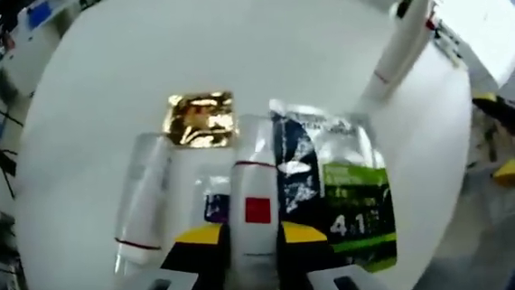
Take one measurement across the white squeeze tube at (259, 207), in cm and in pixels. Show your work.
True size ≈ 2.7 cm
Opposite edges: (230, 207), (277, 207)
Size in the image = 277 - 230 = 47 px
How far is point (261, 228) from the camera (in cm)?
9.7
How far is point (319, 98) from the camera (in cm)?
19.3
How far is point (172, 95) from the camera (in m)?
0.186
